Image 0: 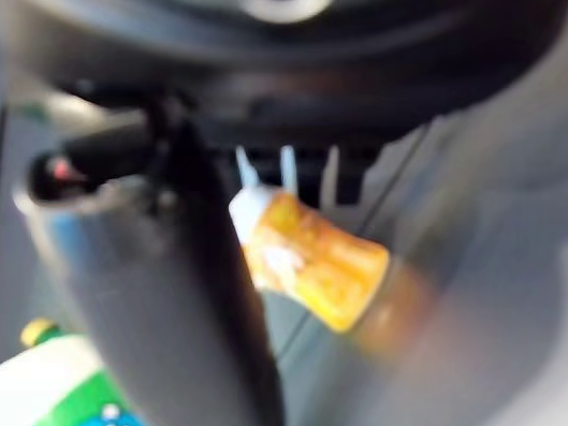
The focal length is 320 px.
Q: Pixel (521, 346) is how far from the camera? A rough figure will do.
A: 7 centimeters
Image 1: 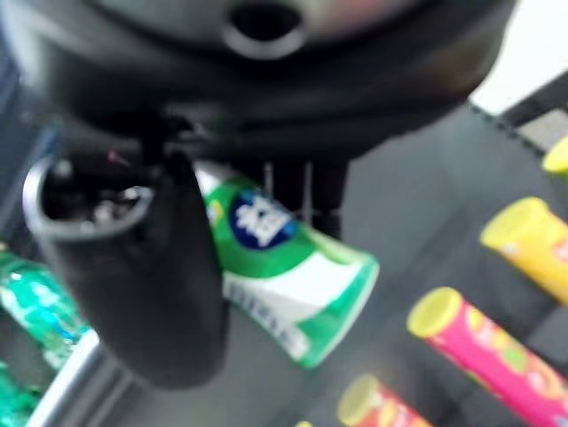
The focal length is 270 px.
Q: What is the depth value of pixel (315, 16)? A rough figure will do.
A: 4 centimeters
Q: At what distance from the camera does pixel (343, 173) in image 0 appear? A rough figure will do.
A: 13 centimeters
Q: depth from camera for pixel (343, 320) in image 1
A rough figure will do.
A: 9 centimeters
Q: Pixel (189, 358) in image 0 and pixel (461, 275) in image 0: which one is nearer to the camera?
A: pixel (189, 358) in image 0
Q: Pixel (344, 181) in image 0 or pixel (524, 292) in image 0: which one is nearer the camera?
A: pixel (524, 292) in image 0
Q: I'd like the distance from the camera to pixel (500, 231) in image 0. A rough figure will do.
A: 10 centimeters
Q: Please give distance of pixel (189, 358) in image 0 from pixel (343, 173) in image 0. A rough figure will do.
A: 10 centimeters
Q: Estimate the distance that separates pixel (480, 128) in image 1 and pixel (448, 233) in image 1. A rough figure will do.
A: 18 centimeters
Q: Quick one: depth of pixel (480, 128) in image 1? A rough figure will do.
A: 45 centimeters
